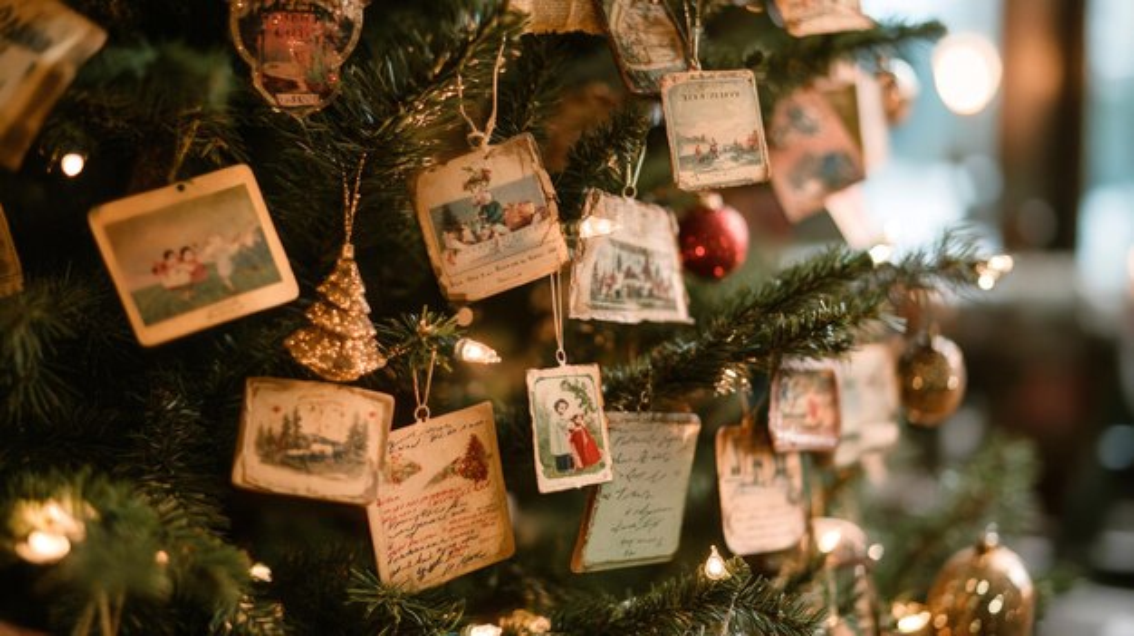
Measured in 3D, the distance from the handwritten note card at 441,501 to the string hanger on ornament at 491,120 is 17.3 cm.
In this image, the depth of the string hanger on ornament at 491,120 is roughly 69.7 cm.
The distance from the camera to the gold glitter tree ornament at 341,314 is 66.9 cm.
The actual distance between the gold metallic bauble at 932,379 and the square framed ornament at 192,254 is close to 42.8 cm.
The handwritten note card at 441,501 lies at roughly 70.7 cm from the camera.
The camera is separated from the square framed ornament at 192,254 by 64.7 cm.
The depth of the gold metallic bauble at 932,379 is 87.2 cm.
